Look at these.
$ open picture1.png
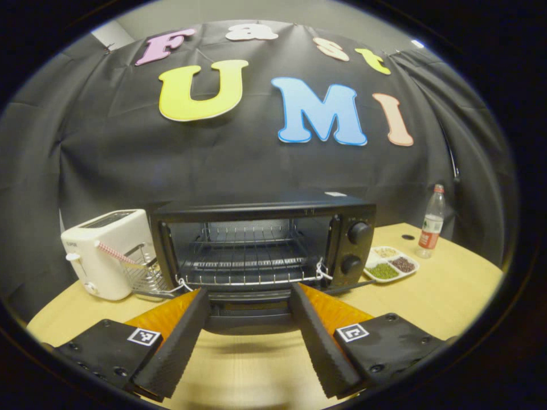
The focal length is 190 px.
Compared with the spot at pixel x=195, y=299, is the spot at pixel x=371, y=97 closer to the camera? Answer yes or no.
No

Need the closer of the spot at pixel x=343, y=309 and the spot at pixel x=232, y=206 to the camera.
spot at pixel x=343, y=309

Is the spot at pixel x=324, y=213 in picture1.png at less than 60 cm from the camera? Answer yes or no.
Yes

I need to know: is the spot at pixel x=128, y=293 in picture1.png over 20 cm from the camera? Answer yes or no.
Yes

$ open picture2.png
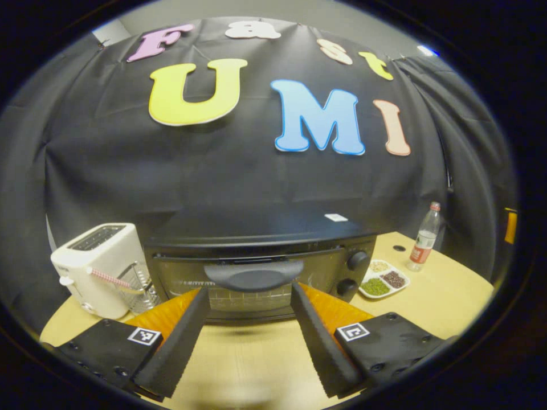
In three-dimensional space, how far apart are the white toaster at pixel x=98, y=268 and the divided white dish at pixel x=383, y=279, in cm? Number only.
60.3

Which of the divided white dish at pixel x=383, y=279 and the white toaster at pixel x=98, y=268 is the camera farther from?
divided white dish

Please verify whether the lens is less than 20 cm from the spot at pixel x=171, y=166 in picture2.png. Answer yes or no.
No

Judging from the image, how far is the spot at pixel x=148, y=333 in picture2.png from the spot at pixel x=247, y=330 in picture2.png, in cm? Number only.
26.0

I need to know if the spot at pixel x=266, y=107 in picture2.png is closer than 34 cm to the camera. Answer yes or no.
No

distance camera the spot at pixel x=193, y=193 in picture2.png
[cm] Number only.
51.9

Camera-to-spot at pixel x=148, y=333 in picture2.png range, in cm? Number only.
5.2

